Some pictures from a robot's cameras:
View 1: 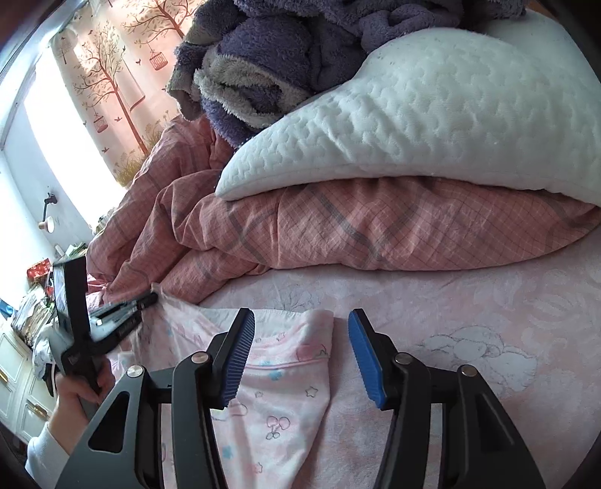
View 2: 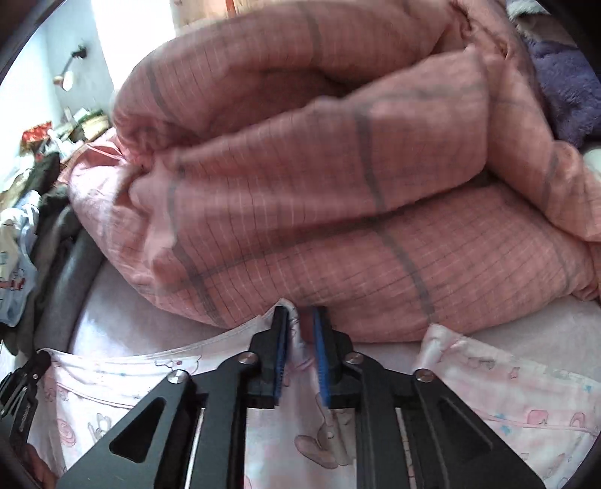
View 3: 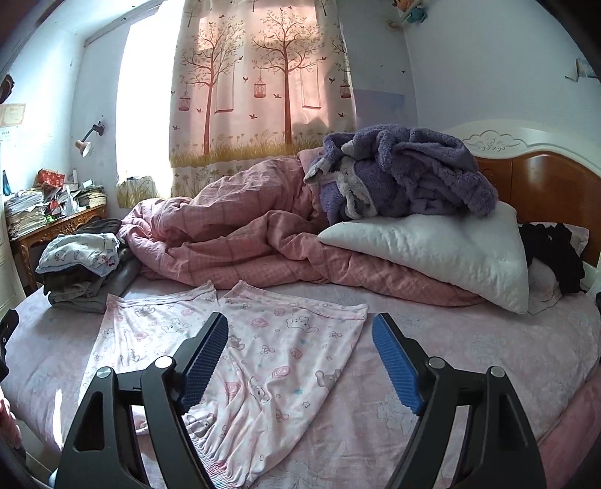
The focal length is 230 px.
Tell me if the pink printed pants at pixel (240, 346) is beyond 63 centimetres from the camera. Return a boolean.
False
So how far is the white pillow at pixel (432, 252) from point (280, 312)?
The segment joining the white pillow at pixel (432, 252) and point (280, 312) has a length of 31.5 centimetres.
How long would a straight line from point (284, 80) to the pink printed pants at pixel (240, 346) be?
The real-world distance between point (284, 80) and the pink printed pants at pixel (240, 346) is approximately 148.7 centimetres.
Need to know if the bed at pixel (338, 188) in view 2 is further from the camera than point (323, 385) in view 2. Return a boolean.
True
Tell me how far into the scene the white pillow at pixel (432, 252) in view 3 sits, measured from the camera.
Along the camera's viewing axis, the white pillow at pixel (432, 252) in view 3 is 39.0 centimetres out.
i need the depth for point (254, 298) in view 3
Point (254, 298) in view 3 is at a depth of 49.2 centimetres.
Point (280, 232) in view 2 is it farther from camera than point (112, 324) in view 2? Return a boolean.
False
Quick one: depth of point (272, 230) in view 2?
From where the picture was taken, point (272, 230) in view 2 is about 10.6 centimetres away.
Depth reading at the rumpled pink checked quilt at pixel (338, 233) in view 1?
The camera is separated from the rumpled pink checked quilt at pixel (338, 233) in view 1 by 17.3 centimetres.
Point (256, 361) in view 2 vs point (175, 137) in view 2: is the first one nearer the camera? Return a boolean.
True
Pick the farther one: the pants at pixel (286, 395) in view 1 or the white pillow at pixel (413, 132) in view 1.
Between the white pillow at pixel (413, 132) in view 1 and the pants at pixel (286, 395) in view 1, the one that lies farther from the camera is the pants.
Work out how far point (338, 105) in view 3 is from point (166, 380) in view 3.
From point (338, 105) in view 3 to point (166, 380) in view 3 it is 159.5 centimetres.
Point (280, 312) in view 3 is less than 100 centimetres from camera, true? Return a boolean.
True
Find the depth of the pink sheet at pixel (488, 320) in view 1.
The scene depth at the pink sheet at pixel (488, 320) in view 1 is 9.8 centimetres.
